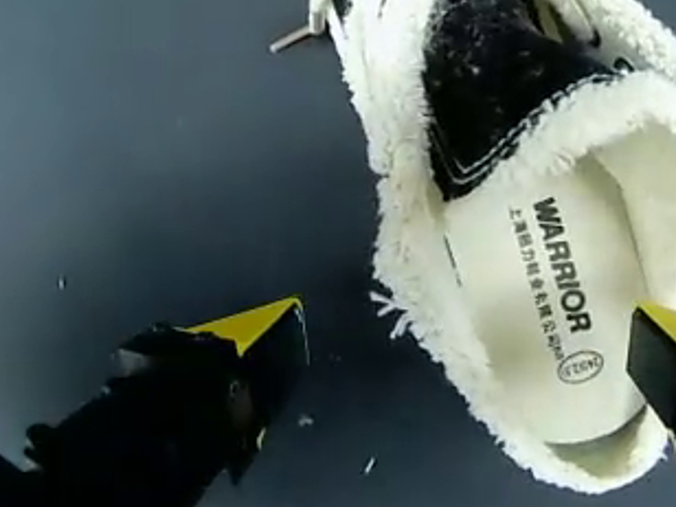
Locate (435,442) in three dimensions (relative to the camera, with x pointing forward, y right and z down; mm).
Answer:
(189, 37, 84)

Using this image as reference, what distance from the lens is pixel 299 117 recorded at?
0.193 meters

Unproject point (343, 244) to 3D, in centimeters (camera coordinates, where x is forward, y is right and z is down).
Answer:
(19.1, 0.2, -0.4)

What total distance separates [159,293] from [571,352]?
0.584ft

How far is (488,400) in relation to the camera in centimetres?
12.6

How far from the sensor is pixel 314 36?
19.0 centimetres

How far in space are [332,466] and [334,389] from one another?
1.57 inches

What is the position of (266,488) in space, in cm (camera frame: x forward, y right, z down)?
(20.9, -4.2, 11.7)

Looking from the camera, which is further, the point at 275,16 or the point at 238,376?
the point at 275,16

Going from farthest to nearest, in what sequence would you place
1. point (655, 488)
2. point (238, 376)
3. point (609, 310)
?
point (655, 488) > point (609, 310) > point (238, 376)

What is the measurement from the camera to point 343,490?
20.0 centimetres

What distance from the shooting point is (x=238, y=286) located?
0.667 ft

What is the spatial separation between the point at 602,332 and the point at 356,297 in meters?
0.099

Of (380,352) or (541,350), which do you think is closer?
(541,350)

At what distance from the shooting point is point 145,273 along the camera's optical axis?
0.215 meters

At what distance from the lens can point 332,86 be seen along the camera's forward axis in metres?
0.189

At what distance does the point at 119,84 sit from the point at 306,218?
126mm

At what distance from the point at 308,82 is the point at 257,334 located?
132 mm

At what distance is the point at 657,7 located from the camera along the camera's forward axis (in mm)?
153

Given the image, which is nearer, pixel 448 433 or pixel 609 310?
pixel 609 310

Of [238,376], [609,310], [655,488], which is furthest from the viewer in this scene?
[655,488]

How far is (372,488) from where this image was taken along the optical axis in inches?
7.75

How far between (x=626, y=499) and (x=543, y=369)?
121 mm
